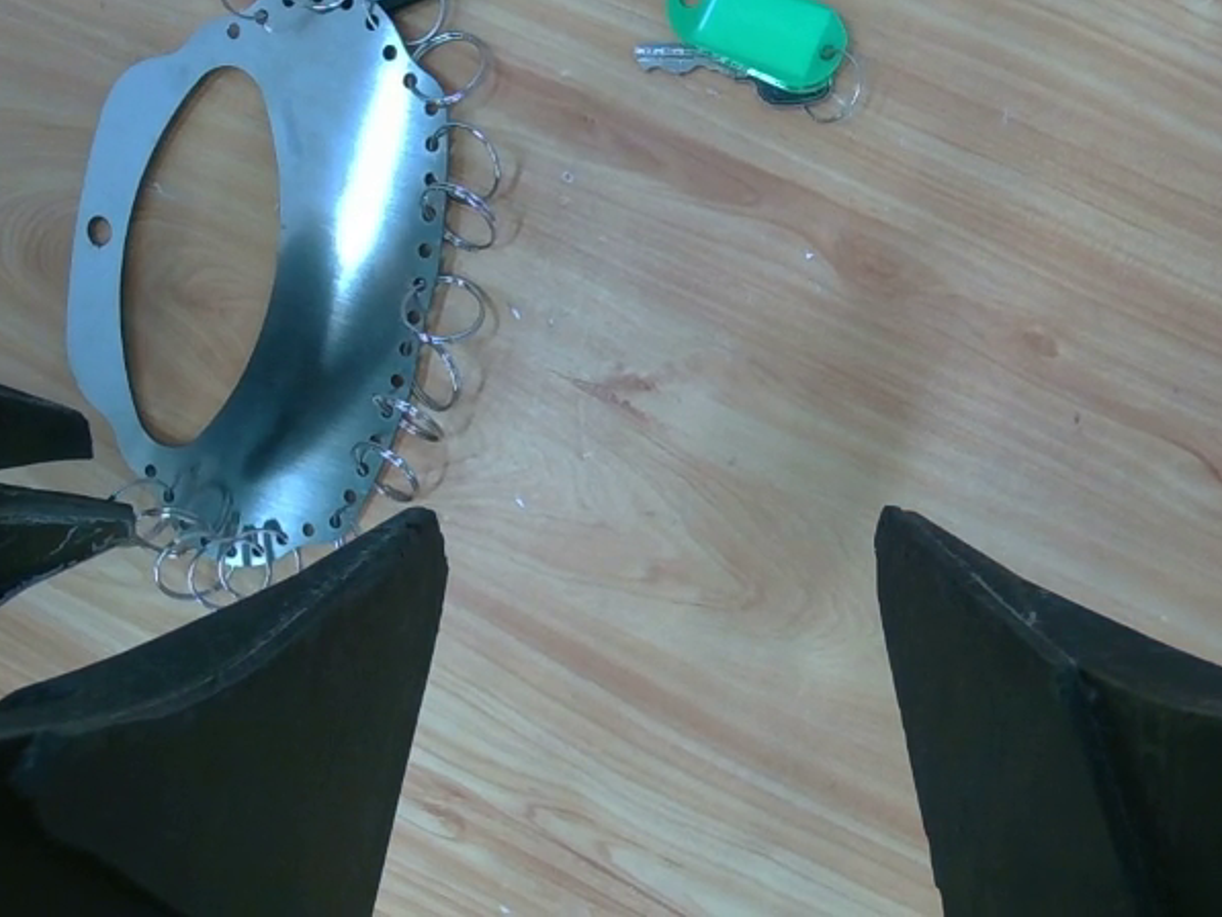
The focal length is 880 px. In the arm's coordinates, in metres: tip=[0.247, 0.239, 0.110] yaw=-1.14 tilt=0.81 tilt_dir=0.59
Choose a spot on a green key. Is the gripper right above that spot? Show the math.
Green key: at (758, 27)
Where the gripper would land: (699, 456)
Error right in the image ≈ 0.017 m
Error up in the image ≈ 0.112 m
Image right, in the arm's axes = (cos(yaw), sin(yaw)) = (cos(-1.14), sin(-1.14)) = (0.418, -0.909)
Image up, in the arm's axes = (-sin(yaw), cos(yaw)) = (0.909, 0.418)
Move = error right * image right + error up * image up = 0.017 * (0.418, -0.909) + 0.112 * (0.909, 0.418) = (0.109, 0.031) m
Goal = tip + move = (0.247, 0.239) + (0.109, 0.031) = (0.356, 0.270) m
Length of the move = sqrt(0.109^2 + 0.031^2) = 0.113 m
Lined up (within 0.02 m)? 0.113 >= 0.02, so no
